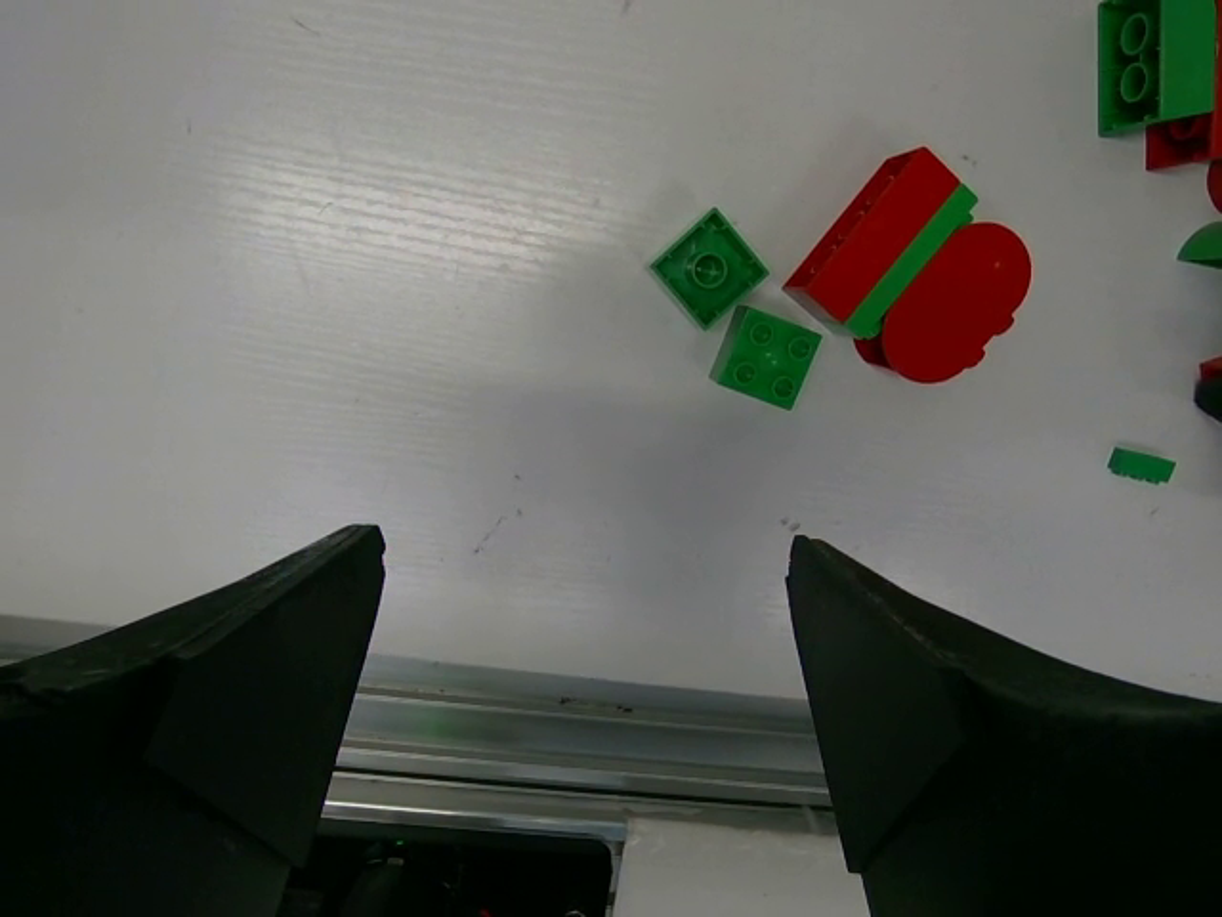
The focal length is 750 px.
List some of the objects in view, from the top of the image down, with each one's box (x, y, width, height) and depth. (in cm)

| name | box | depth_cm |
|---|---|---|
| green toy block | [1098, 0, 118, 136] | 26.6 |
| red toy block | [1146, 115, 68, 55] | 28.2 |
| red toy block | [785, 147, 175, 176] | 26.3 |
| green toy block | [844, 185, 134, 153] | 26.5 |
| green toy block | [651, 208, 118, 123] | 28.1 |
| green toy block | [1178, 222, 44, 47] | 29.6 |
| red toy block | [882, 224, 149, 160] | 27.3 |
| green toy block | [710, 306, 113, 105] | 28.7 |
| red toy block | [853, 336, 39, 33] | 29.4 |
| black plastic part | [1193, 376, 29, 46] | 31.0 |
| green toy block | [1107, 447, 69, 38] | 32.0 |

